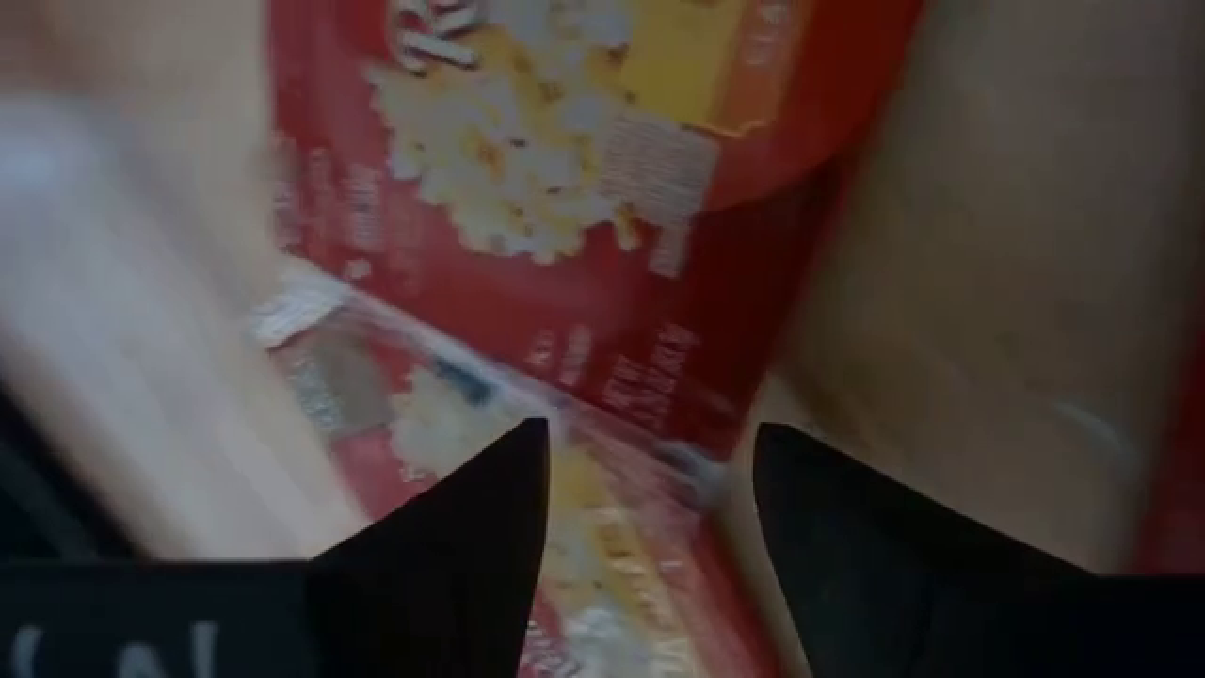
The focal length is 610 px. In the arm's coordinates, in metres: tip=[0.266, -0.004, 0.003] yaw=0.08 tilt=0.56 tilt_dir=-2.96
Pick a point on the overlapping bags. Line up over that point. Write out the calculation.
Overlapping bags: at (563, 322)
Where the gripper would land: (662, 450)
Error right in the image ≈ -0.014 m
Error up in the image ≈ 0.024 m
Image right, in the arm's axes = (cos(yaw), sin(yaw)) = (cos(0.08), sin(0.08)) = (0.997, 0.080)
Image up, in the arm's axes = (-sin(yaw), cos(yaw)) = (-0.080, 0.997)
Move = error right * image right + error up * image up = -0.014 * (0.997, 0.080) + 0.024 * (-0.080, 0.997) = (-0.016, 0.023) m
New position = tip + move = (0.266, -0.004) + (-0.016, 0.023) = (0.250, 0.019) m
Length of the move = sqrt((-0.016)^2 + 0.023^2) = 0.028 m
Already lined up (within 0.02 m)? 0.028 >= 0.02, so no
